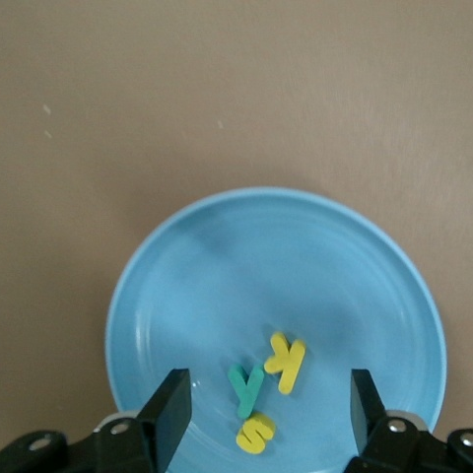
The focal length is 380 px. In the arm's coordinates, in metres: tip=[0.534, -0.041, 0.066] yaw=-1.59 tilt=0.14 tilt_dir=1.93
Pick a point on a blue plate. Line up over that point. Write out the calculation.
Blue plate: at (247, 265)
Where the gripper would land: (292, 325)
Error right in the picture ≈ -0.027 m
Error up in the picture ≈ 0.037 m
Picture right, in the arm's axes = (cos(yaw), sin(yaw)) = (cos(-1.59), sin(-1.59)) = (-0.019, -1.000)
Picture up, in the arm's axes = (-sin(yaw), cos(yaw)) = (1.000, -0.019)
Move = error right × picture right + error up × picture up = -0.027 × (-0.019, -1.000) + 0.037 × (1.000, -0.019) = (0.038, 0.026) m
Goal = tip + move = (0.534, -0.041) + (0.038, 0.026) = (0.572, -0.015) m
Length of the move = √(0.038² + 0.026²) = 0.046 m
Lined up before moving (within 0.02 m)? 0.046 ≥ 0.02, so no
